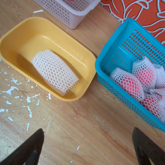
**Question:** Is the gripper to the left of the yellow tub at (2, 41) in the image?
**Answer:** No.

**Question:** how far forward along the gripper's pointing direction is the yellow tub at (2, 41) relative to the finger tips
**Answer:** 17.7 cm.

